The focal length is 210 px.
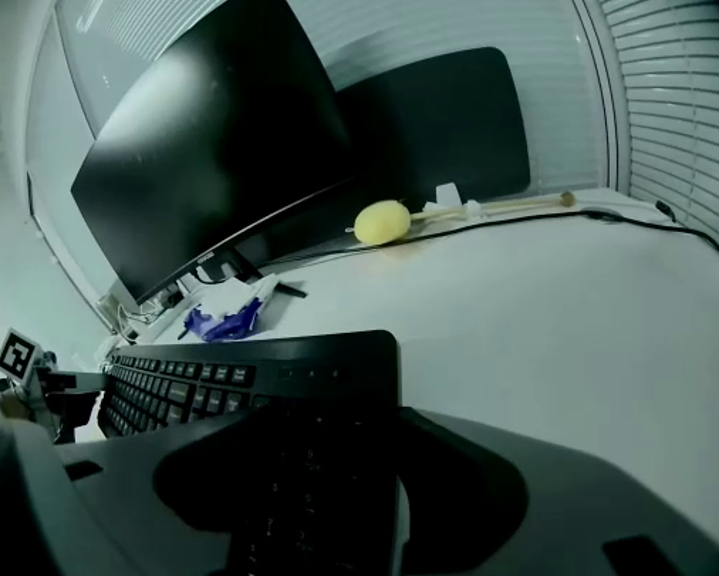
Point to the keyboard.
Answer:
[253,376]

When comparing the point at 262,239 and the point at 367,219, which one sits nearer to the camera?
the point at 367,219

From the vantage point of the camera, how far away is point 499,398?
11.6 cm

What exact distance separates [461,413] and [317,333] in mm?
161

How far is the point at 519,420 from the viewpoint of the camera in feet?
0.33

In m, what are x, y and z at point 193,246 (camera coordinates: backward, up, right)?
(-0.322, 0.080, -0.297)

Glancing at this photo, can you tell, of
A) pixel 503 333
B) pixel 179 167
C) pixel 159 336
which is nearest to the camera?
pixel 503 333

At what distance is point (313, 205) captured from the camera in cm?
30.0

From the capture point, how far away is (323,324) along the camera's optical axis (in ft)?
0.79

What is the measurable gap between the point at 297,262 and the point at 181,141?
0.994 feet

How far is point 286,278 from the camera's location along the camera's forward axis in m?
0.39

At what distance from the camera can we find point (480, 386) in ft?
0.42

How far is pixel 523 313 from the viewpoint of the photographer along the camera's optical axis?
0.522 feet

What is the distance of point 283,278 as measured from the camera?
39.5cm

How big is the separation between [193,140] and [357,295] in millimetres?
341

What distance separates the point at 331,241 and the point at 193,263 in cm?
27.8

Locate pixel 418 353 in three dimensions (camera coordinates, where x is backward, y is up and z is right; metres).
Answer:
(-0.169, -0.053, 0.049)

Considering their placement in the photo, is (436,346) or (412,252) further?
(412,252)
